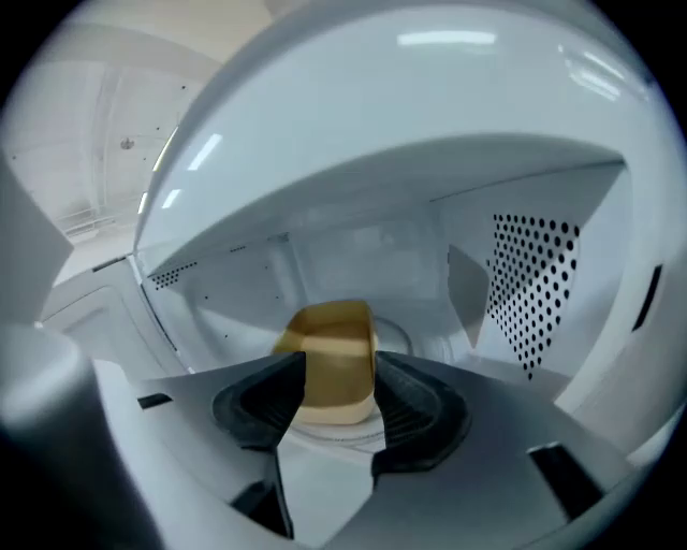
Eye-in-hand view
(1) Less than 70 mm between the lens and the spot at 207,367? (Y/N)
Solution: N
